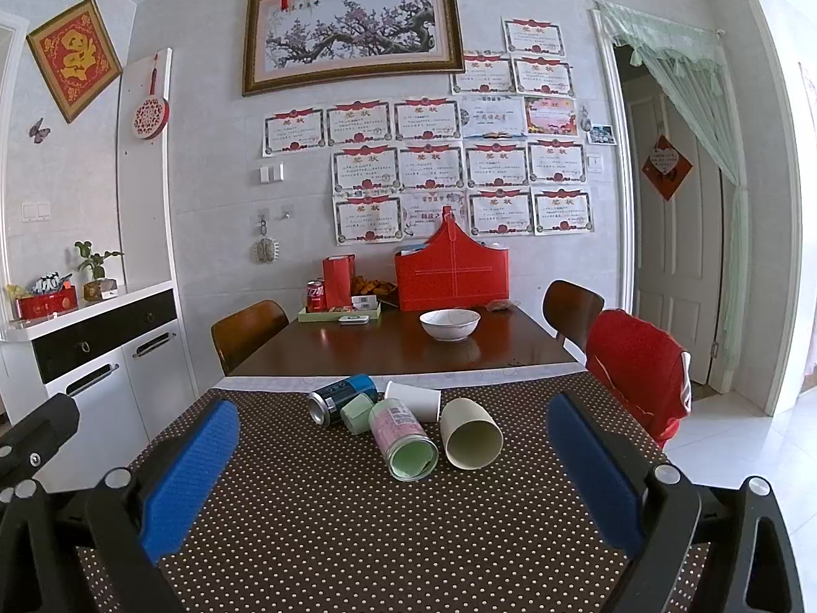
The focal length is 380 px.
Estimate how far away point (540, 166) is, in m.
1.485
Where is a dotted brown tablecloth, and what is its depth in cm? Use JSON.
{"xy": [367, 551], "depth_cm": 34.1}
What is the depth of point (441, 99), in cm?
145.9
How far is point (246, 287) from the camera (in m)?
1.650
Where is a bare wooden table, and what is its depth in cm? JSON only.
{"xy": [392, 349], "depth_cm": 99.6}
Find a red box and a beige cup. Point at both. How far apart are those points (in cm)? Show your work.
Red box: pixel (452, 272), depth ≈ 137.9 cm
Beige cup: pixel (472, 433), depth ≈ 50.6 cm
Gap in the image plane ≈ 28.5 cm
Depth gap = 137.9 - 50.6 = 87.3 cm
Distance = sqrt(gap in the image plane^2 + depth gap^2) = sqrt(28.5^2 + 87.3^2) = 91.8 cm
